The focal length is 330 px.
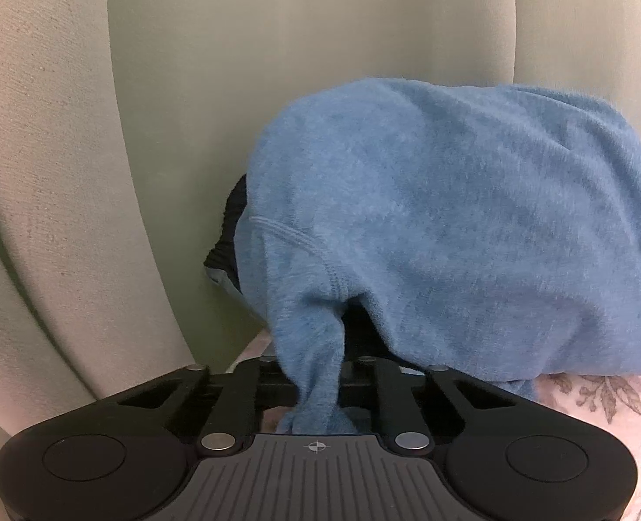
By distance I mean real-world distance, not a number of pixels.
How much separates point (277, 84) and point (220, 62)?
0.271 ft

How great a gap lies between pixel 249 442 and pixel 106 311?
11.7cm

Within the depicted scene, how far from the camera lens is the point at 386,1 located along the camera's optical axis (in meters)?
0.256

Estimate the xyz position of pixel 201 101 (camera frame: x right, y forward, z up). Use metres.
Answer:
(-0.094, 0.228, 0.128)

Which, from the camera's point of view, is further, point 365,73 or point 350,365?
point 365,73

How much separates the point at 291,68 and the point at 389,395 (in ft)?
1.071

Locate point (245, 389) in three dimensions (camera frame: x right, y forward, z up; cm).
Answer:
(-2.0, 8.0, -3.4)

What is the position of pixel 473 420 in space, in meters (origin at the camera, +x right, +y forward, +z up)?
(0.035, 0.063, -0.036)

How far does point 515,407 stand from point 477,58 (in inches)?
13.27

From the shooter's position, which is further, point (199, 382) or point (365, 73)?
point (365, 73)

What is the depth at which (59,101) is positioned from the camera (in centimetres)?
8.9

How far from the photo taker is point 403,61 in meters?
0.290

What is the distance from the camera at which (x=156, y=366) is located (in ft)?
0.559

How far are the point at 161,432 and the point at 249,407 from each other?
0.023m

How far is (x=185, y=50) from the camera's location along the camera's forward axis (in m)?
0.190

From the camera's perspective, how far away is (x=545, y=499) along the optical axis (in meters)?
0.035

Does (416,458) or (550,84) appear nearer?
(416,458)

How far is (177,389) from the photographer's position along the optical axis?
76mm

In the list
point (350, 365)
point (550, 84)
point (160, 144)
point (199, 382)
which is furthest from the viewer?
point (550, 84)

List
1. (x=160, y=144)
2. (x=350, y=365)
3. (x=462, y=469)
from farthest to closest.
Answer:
1. (x=160, y=144)
2. (x=350, y=365)
3. (x=462, y=469)

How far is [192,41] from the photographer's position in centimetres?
19.0

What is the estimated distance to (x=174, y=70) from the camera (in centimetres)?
19.1

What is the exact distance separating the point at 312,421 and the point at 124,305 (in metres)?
0.112
